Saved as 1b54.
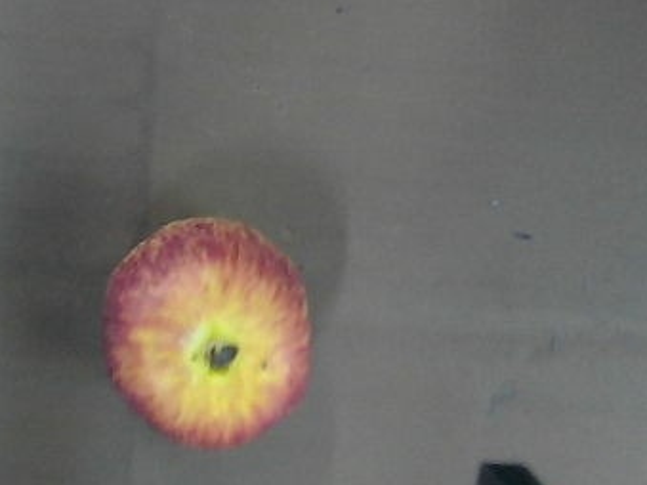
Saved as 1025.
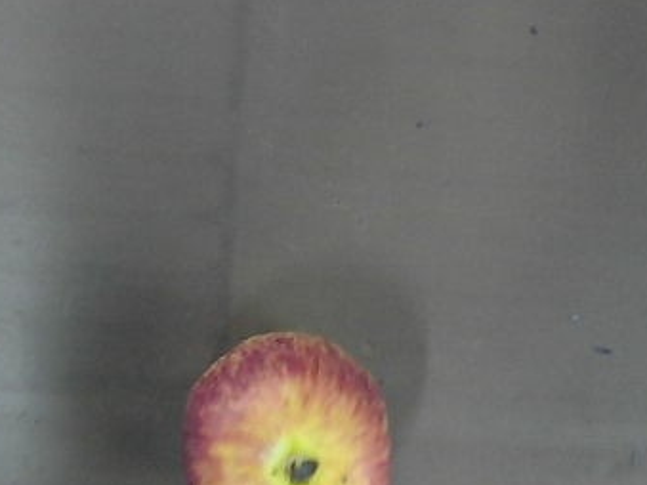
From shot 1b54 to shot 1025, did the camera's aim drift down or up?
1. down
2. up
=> 2
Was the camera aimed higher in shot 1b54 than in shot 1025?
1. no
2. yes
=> 1
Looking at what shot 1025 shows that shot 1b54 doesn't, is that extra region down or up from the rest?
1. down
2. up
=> 2
